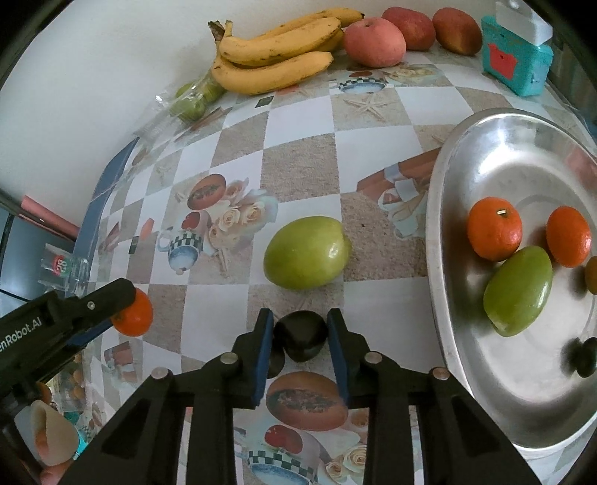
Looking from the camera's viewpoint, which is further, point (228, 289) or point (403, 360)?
point (228, 289)

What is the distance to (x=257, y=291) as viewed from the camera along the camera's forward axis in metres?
0.152

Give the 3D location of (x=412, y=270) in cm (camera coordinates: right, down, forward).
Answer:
(6.5, 0.8, 11.9)

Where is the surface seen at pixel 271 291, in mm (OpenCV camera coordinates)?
(-17, 23, 148)

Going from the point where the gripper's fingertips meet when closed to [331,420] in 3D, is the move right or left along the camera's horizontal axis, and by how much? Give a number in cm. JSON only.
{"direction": "right", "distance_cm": 1.9}

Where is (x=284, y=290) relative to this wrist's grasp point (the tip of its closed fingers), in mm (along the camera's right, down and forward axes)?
(-9, -15, 16)

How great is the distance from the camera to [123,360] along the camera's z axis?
0.190 m

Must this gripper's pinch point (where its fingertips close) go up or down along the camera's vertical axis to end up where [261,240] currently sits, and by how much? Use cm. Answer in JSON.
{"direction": "up", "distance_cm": 4.8}

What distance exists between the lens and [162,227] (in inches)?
8.67

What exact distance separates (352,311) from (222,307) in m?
0.092

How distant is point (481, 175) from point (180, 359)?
0.266 meters

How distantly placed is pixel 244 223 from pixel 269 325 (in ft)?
0.305

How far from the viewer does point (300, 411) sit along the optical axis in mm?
116

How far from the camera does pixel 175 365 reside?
0.524 feet

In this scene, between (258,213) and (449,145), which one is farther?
(258,213)

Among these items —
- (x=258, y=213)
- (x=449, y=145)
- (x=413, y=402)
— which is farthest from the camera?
(x=258, y=213)

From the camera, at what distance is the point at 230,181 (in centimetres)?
19.5

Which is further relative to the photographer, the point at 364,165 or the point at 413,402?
the point at 364,165

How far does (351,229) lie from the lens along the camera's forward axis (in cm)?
14.0

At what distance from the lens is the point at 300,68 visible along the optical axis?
0.628ft

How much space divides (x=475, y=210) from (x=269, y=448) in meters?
0.190

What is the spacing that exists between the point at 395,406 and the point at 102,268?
40.9cm

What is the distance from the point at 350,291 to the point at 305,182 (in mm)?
86

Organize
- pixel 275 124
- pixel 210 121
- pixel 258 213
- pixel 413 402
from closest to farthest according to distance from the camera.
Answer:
1. pixel 413 402
2. pixel 258 213
3. pixel 275 124
4. pixel 210 121

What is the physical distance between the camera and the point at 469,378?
0.070 metres

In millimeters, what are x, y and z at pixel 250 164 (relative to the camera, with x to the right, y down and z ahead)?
(-42, -82, 191)

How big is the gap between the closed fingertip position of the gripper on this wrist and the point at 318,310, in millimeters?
13
